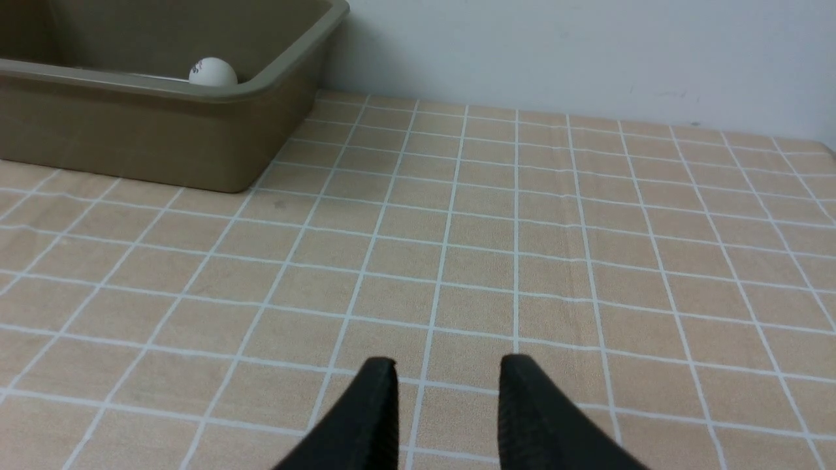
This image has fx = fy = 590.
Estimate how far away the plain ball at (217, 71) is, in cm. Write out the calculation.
Actual size: about 3.6 cm
Edge pixels: (190, 71), (234, 71)
Size in pixels = 234 - 190 = 44 px
Depth = focal length * actual size / size in pixels = 590 * 3.6 / 44 = 48.3 cm
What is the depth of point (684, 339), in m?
0.337
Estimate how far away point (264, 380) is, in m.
0.293
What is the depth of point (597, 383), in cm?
30.5
